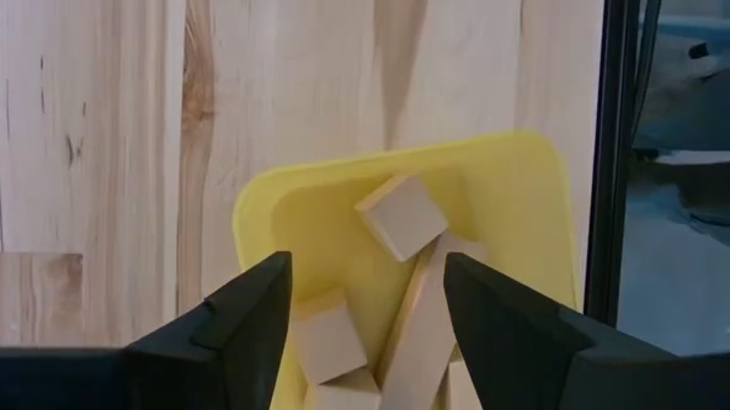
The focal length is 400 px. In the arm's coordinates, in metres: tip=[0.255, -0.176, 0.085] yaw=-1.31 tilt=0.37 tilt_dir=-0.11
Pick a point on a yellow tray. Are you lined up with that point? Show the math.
Yellow tray: at (337, 254)
Spot straight below the gripper: (333, 239)
Offset right in the image ≈ 0.003 m
Offset up in the image ≈ -0.008 m
Image right, in the arm's axes = (cos(yaw), sin(yaw)) = (cos(-1.31), sin(-1.31)) = (0.258, -0.966)
Image up, in the arm's axes = (-sin(yaw), cos(yaw)) = (0.966, 0.258)
Move = offset right * image right + offset up * image up = 0.003 * (0.258, -0.966) + (-0.008) * (0.966, 0.258) = (-0.007, -0.005) m
Goal = tip + move = (0.255, -0.176) + (-0.007, -0.005) = (0.248, -0.181) m
Length of the move = sqrt((-0.007)^2 + (-0.005)^2) = 0.009 m
Lined up (within 0.02 m)? 0.009 < 0.02, so yes
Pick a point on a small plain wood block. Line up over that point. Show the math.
Small plain wood block: at (342, 400)
Spot straight below the gripper: (333, 239)
Offset right in the image ≈ 0.001 m
Offset up in the image ≈ -0.070 m
Image right, in the arm's axes = (cos(yaw), sin(yaw)) = (cos(-1.31), sin(-1.31)) = (0.258, -0.966)
Image up, in the arm's axes = (-sin(yaw), cos(yaw)) = (0.966, 0.258)
Move = offset right * image right + offset up * image up = 0.001 * (0.258, -0.966) + (-0.070) * (0.966, 0.258) = (-0.067, -0.019) m
Goal = tip + move = (0.255, -0.176) + (-0.067, -0.019) = (0.188, -0.195) m
Length of the move = sqrt((-0.067)^2 + (-0.019)^2) = 0.070 m
Already lined up (within 0.02 m)? 0.070 >= 0.02, so no
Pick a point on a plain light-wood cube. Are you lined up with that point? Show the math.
Plain light-wood cube: at (463, 403)
Spot straight below the gripper: (333, 239)
Offset right in the image ≈ 0.065 m
Offset up in the image ≈ -0.083 m
Image right, in the arm's axes = (cos(yaw), sin(yaw)) = (cos(-1.31), sin(-1.31)) = (0.258, -0.966)
Image up, in the arm's axes = (-sin(yaw), cos(yaw)) = (0.966, 0.258)
Move = offset right * image right + offset up * image up = 0.065 * (0.258, -0.966) + (-0.083) * (0.966, 0.258) = (-0.063, -0.084) m
Goal = tip + move = (0.255, -0.176) + (-0.063, -0.084) = (0.192, -0.260) m
Length of the move = sqrt((-0.063)^2 + (-0.084)^2) = 0.105 m
Lined up (within 0.02 m)? 0.105 >= 0.02, so no
